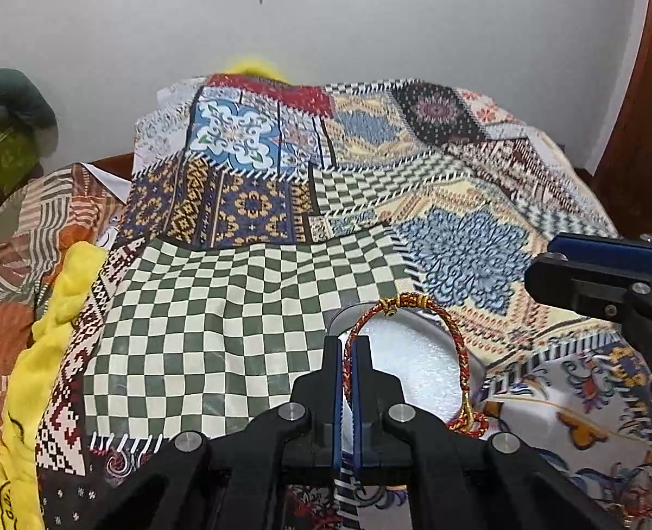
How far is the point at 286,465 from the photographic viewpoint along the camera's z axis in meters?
0.07

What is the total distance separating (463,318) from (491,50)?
148.3 cm

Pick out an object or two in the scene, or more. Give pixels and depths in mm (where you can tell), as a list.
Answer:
- patchwork bedspread [251,314]: 242 mm
- red-and-gold cord bracelet [458,347]

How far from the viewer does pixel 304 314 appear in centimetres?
24.7

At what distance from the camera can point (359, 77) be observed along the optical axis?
47.42 inches

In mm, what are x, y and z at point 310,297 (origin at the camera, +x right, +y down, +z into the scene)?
(-12, 25, 257)

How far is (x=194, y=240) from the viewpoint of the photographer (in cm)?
31.7

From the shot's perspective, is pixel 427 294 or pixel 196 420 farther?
pixel 427 294

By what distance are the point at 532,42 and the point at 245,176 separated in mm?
1586

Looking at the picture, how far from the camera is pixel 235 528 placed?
1.76 inches

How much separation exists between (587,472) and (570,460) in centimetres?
1.6

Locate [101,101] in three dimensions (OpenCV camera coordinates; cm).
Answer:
(-94.3, -66.5, 102.4)

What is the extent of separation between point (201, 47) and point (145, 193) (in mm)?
980

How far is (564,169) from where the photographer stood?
50.7 centimetres

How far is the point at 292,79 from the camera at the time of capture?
1.17 meters

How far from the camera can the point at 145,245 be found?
0.951 feet

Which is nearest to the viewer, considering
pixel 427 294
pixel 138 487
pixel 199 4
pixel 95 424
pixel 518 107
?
pixel 138 487

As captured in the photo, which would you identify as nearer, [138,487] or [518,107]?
[138,487]
